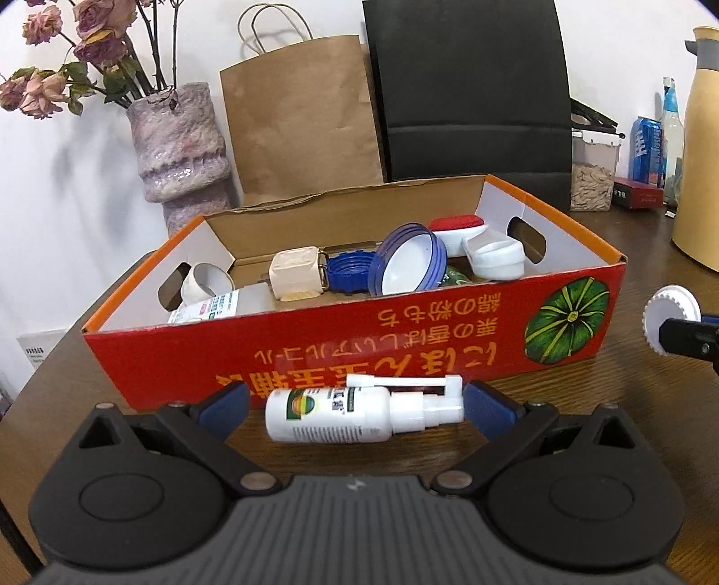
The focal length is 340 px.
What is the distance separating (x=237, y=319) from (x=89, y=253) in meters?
0.658

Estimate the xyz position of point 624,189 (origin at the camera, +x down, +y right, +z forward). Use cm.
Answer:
(-18.1, 43.7, 39.6)

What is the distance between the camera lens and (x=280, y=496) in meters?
0.054

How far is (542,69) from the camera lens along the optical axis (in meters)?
0.298

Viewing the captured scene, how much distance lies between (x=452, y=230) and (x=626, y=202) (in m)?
0.415

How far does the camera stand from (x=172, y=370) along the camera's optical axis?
16.5 centimetres

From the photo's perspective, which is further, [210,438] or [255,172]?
[255,172]

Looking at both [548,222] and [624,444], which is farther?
[548,222]

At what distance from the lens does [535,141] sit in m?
0.350

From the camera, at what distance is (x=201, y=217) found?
336mm

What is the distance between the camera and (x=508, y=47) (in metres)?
0.291

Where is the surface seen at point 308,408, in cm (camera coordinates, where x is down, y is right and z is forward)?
(5.0, -2.3, 15.1)

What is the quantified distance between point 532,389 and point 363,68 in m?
0.408

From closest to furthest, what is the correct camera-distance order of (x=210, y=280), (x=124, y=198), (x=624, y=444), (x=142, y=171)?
(x=624, y=444)
(x=210, y=280)
(x=142, y=171)
(x=124, y=198)

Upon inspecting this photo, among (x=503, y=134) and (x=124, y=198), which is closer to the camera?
(x=503, y=134)

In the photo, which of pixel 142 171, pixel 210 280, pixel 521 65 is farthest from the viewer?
pixel 142 171

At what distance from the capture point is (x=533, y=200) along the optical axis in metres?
0.244

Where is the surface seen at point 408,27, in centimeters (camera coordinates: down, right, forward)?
(-31.6, 5.9, 29.1)

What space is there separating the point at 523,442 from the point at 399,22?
41.8cm

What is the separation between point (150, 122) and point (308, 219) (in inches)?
9.77

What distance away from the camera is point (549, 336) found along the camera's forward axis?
6.45 inches

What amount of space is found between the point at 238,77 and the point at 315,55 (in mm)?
115

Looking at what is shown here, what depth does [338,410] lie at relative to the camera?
0.487ft
